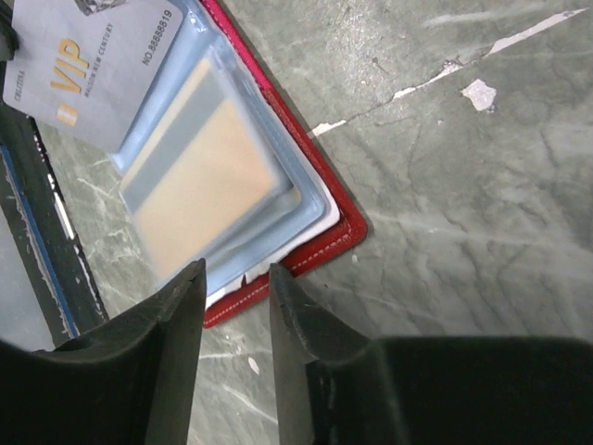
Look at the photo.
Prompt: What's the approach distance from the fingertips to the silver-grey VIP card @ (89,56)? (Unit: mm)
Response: Around 68mm.

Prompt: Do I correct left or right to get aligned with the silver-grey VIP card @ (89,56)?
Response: Left.

